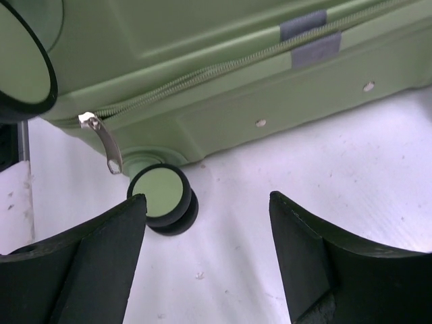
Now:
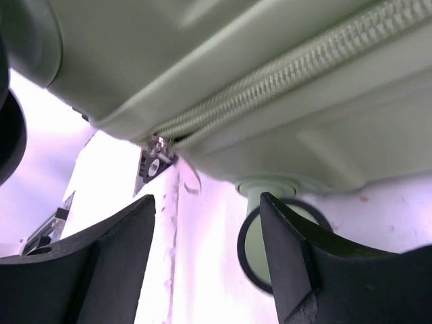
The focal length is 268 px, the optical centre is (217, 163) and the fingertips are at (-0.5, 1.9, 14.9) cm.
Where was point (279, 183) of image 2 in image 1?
[151, 158]
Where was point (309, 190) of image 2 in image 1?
[171, 161]
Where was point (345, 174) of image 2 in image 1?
[196, 150]
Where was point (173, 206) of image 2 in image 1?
[27, 202]
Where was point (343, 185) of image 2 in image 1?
[194, 158]
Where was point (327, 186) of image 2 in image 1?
[185, 160]
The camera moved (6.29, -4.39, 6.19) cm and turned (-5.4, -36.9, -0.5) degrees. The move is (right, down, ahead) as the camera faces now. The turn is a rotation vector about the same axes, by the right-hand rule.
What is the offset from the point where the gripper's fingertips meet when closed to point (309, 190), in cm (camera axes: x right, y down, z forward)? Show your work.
Match in image 1: (171, 161)
Lens distortion: small
Corrected for the turn = (171, 161) rotated by (5.4, 36.9, 0.5) degrees = (355, 133)
Shift in y = 133 - 190 = -57 px
Pixels from centre = 133 - 163 = -30 px
Depth = (focal length · move down - pixels from centre · move ahead) / shift = (268 · (-4.39) - (-30) · 6.19) / (-57) = (-1176.52 - (-185.7)) / (-57) = -990.82 / (-57) = 17.4 cm
Right of the camera = (x - centre x) · depth / focal length = (309 - 217) · 17.4 / 268 = 6.0 cm
Down from the camera = (y - centre y) · depth / focal length = (190 - 163) · 17.4 / 268 = 1.8 cm
From the fingertips = (right, down, depth) - fingertips = (6.0, 1.8, 17.4) - (-0.5, 1.9, 14.9) = (6.5, -0.1, 2.5) cm
If I closed now, would that point be between the fingertips? no
